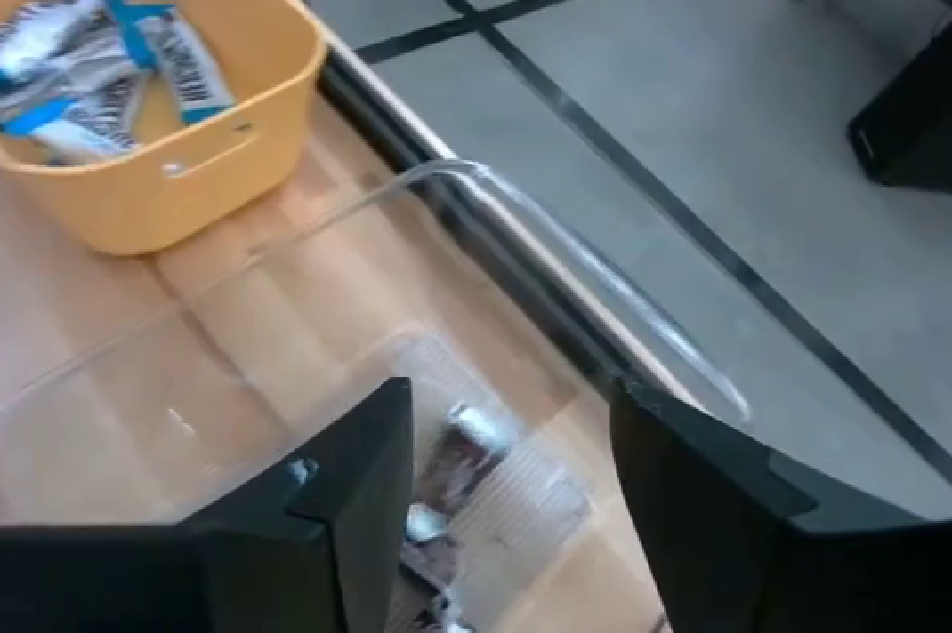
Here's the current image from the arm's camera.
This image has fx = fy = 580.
Would turning the camera left reduce the error in centring the blue-and-white sweets seen at (x=75, y=73)?
a: no b: yes
Answer: b
If the dark brown sweets seen at (x=449, y=482) tows the blue-and-white sweets seen at (x=75, y=73) behind it, which way is the pair heading in the image, right or left?
a: left b: right
Answer: b
Reading the picture upward from its lower edge, which comes last, the blue-and-white sweets seen at (x=75, y=73) or the dark brown sweets seen at (x=449, y=482)?
a: the blue-and-white sweets b: the dark brown sweets
Answer: a
